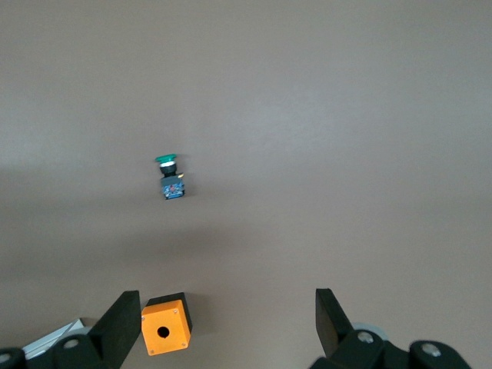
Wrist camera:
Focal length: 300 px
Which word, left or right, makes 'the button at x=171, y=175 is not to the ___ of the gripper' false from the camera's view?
Left
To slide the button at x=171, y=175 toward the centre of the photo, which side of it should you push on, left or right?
Left
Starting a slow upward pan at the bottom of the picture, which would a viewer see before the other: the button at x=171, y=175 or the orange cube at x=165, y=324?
The orange cube
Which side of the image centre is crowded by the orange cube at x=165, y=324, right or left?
Left
